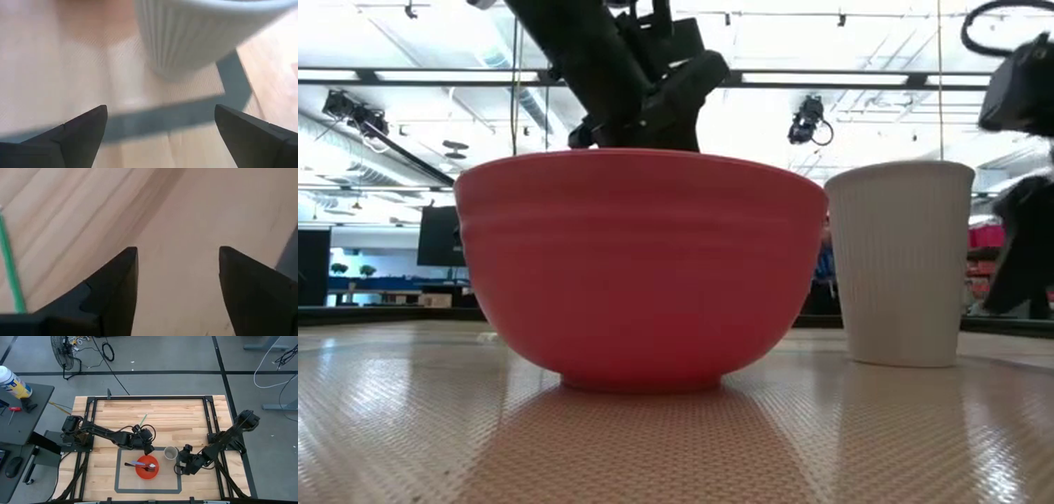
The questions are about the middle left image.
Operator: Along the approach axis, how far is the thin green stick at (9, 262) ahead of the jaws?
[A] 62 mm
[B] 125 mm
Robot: B
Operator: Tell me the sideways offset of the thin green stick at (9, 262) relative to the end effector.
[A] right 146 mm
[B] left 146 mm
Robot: B
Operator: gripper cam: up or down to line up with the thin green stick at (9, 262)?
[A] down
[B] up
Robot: A
